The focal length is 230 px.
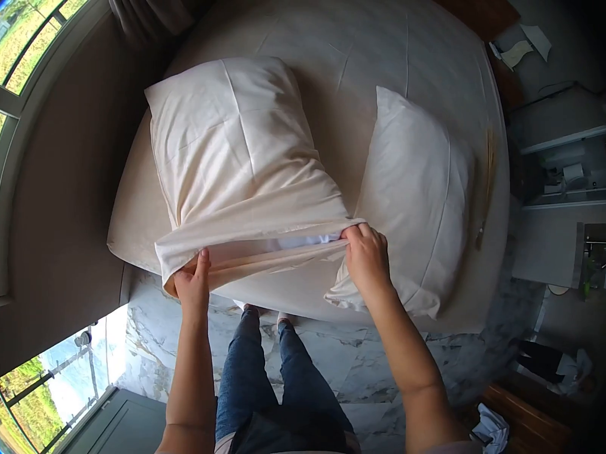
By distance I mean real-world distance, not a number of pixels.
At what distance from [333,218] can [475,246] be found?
0.68m

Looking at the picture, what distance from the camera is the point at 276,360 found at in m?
1.08

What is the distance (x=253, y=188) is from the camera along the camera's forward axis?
1.313 feet

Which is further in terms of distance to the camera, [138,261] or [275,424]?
[138,261]

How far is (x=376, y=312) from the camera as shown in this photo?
327 millimetres

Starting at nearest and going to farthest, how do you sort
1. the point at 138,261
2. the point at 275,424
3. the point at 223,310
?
1. the point at 275,424
2. the point at 138,261
3. the point at 223,310

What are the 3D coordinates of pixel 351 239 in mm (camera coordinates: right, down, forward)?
(78, 21, 367)

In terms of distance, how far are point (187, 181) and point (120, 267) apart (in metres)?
0.80

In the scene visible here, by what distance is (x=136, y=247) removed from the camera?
54.9 cm

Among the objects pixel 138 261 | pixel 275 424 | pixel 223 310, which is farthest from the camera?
pixel 223 310

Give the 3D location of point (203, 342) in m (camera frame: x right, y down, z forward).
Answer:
(-0.155, 0.185, 0.314)

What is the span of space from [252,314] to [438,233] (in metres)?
0.85

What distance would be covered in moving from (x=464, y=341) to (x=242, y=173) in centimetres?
195.1

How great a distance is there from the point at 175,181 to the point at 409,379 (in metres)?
0.56

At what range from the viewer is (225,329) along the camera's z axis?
1.06 metres

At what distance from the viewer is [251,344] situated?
2.245ft

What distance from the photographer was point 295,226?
0.37 meters

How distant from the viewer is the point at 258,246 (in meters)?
0.42

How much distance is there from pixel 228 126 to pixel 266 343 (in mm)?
1065

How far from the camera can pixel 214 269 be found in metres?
0.41

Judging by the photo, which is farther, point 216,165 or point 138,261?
point 138,261

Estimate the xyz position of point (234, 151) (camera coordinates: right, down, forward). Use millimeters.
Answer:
(-123, -140, 396)
